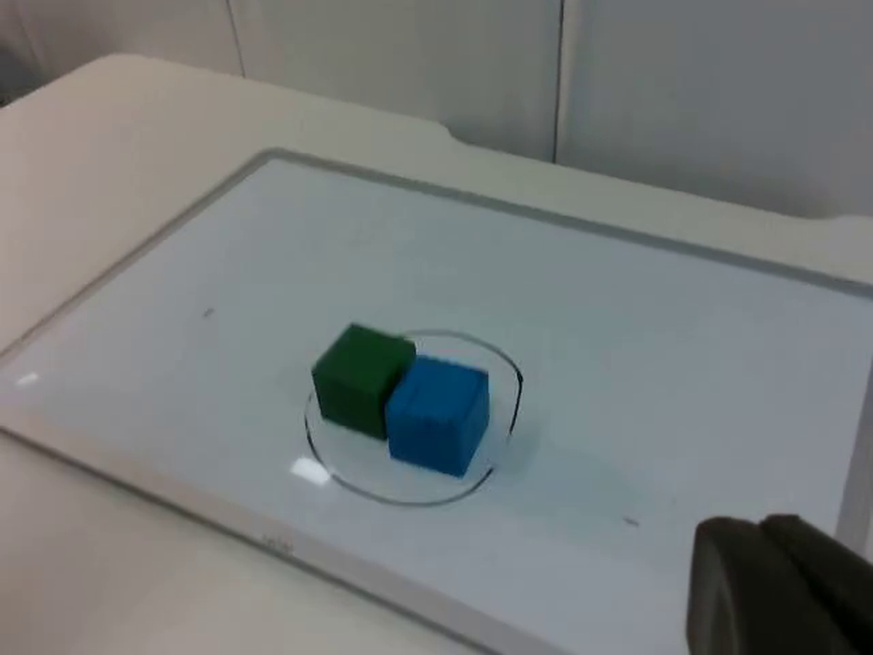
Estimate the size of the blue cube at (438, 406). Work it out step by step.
True size: about 6.5 cm
Edges: (422, 465), (451, 363)
Apparent size = sqrt((451 - 422)^2 + (465 - 363)^2) = 106 px
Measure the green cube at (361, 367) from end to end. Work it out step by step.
True size: about 6.4 cm
Edges: (341, 425), (375, 331)
Apparent size = sqrt((375 - 341)^2 + (425 - 331)^2) = 100 px
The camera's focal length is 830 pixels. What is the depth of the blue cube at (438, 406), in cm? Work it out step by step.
Depth = focal length * true size / apparent size = 830 * 6.5 / 106 = 50.9 cm
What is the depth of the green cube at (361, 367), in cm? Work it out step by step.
Depth = focal length * true size / apparent size = 830 * 6.4 / 100 = 53.1 cm
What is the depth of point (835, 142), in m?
0.679
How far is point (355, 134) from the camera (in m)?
0.852
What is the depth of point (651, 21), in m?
0.691
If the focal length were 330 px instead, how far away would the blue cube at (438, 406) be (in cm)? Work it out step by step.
Depth = focal length * true size / apparent size = 330 * 6.5 / 106 = 20.2 cm
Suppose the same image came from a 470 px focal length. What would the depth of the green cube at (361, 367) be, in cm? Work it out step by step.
Depth = focal length * true size / apparent size = 470 * 6.4 / 100 = 30.1 cm
